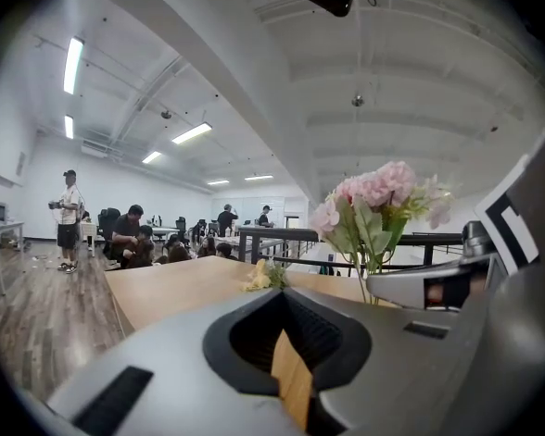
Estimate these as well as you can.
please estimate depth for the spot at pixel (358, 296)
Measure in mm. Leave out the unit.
496
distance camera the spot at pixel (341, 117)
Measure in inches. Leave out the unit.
100.3
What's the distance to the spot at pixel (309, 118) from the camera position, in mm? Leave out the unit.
2774
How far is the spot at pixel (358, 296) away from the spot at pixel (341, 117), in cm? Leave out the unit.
351.9
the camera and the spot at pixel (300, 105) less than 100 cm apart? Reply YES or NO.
NO
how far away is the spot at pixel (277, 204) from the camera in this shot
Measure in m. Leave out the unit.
5.170
